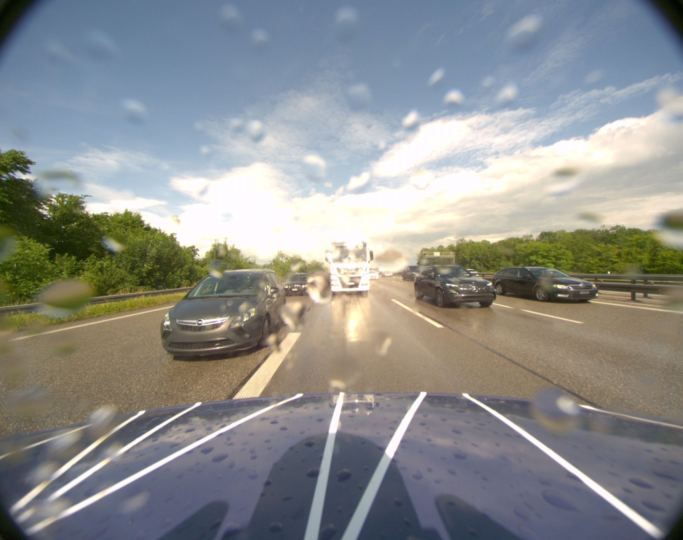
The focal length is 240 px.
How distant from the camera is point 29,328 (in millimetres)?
7722

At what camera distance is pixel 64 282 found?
476 inches

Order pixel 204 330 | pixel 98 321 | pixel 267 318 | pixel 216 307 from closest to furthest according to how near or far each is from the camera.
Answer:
pixel 204 330 < pixel 216 307 < pixel 267 318 < pixel 98 321

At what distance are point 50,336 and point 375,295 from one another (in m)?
13.3

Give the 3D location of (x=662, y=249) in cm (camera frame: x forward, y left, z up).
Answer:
(3969, -5292, 380)

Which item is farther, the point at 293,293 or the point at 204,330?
the point at 293,293

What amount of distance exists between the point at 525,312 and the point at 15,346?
1512cm

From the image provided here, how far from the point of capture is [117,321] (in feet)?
30.4

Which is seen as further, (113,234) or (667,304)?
(113,234)

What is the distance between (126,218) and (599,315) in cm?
3368

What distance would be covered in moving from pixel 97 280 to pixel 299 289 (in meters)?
11.1

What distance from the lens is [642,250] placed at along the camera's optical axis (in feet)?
144

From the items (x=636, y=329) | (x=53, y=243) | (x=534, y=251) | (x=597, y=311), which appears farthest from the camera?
(x=534, y=251)

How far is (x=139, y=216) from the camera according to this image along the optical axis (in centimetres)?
2378

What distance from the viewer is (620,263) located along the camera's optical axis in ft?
140

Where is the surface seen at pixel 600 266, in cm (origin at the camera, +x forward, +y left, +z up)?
(4728, -5075, 124)

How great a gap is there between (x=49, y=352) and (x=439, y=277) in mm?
13724

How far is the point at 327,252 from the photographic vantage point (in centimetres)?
1494

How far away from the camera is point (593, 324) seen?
6.45 meters

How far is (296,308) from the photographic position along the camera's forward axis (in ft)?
34.7

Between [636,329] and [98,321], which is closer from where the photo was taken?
[636,329]

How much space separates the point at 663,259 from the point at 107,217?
70370mm

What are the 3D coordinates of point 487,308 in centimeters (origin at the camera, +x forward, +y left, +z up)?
(916, -552, -138)
